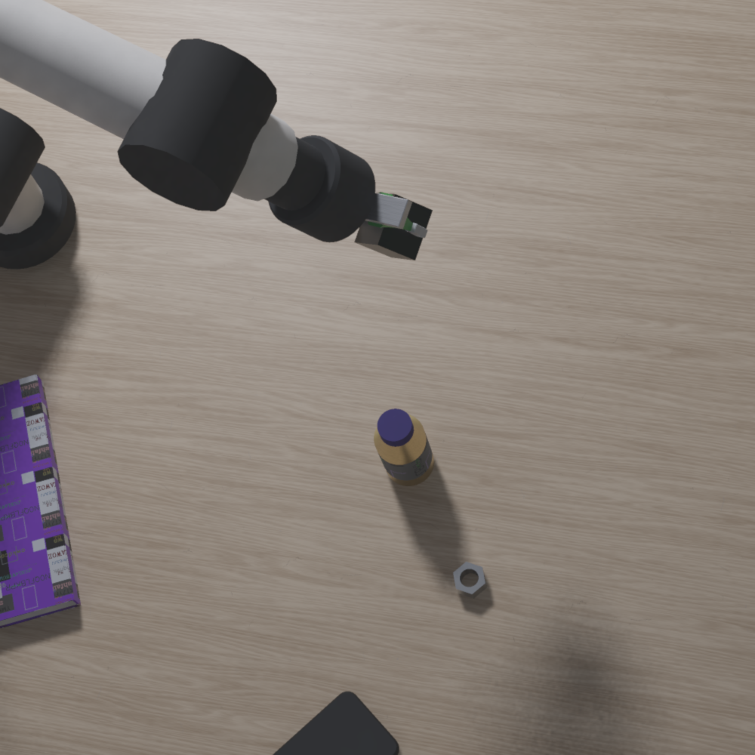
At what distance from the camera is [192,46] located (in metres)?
1.181

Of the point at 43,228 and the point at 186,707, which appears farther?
the point at 43,228

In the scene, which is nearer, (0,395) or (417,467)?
(417,467)

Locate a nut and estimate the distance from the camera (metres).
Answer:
(469, 570), 1.500 metres

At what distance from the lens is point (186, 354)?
1.639 m

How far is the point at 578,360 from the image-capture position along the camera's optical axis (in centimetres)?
157.2

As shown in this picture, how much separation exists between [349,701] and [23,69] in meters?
0.598

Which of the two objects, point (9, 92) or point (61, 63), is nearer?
point (61, 63)

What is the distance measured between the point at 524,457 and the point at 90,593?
40.7cm

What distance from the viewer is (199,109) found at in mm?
1161

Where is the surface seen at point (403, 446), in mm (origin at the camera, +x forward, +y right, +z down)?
(1484, 22, 59)

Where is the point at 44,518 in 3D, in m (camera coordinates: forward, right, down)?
(1.573, -0.301, 0.127)

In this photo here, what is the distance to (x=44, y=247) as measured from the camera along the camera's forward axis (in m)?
1.683

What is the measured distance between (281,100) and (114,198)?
7.60 inches

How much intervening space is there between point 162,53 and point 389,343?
16.42 inches

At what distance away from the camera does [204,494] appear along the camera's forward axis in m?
1.579

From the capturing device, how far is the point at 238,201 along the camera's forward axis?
66.84 inches

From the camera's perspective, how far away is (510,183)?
1.657 m
